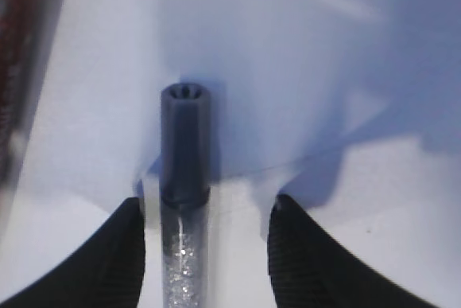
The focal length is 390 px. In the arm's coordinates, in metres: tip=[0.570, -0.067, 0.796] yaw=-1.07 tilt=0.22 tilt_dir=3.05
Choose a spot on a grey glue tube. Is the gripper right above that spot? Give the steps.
Grey glue tube: pixel (184, 182)
Spot straight below the gripper: (204, 207)
Offset right in the image ≈ -0.004 m
Offset up in the image ≈ 0.020 m
Image right, in the arm's axes = (cos(yaw), sin(yaw)) = (cos(-1.07), sin(-1.07)) = (0.480, -0.877)
Image up, in the arm's axes = (-sin(yaw), cos(yaw)) = (0.877, 0.480)
Move = offset right × image right + offset up × image up = -0.004 × (0.480, -0.877) + 0.020 × (0.877, 0.480) = (0.016, 0.013) m
Goal = tip + move = (0.570, -0.067) + (0.016, 0.013) = (0.586, -0.054) m
Distance to move = √(0.016² + 0.013²) = 0.021 m
Lined up (within 0.02 m)? 0.021 ≥ 0.02, so no
